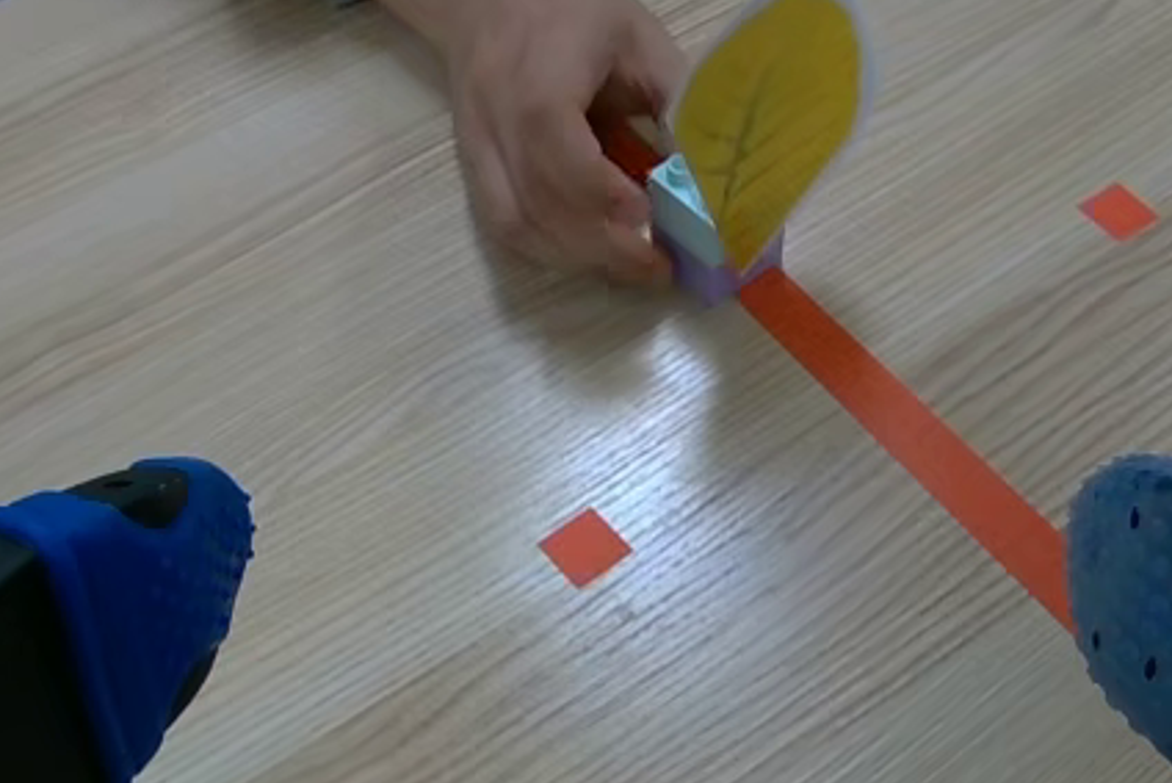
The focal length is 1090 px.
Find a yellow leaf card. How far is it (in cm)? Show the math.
Position in the image: (775, 100)
Endpoints: (702, 192), (853, 1)
Apparent size = √((853 − 702)² + (192 − 1)²) = 243 px
True size ≈ 6.4 cm
Depth = focal length × true size / apparent size = 1090 × 6.4 / 243 = 28.7 cm
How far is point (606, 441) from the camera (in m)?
0.34
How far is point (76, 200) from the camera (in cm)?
42.1
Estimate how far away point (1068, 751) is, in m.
0.28
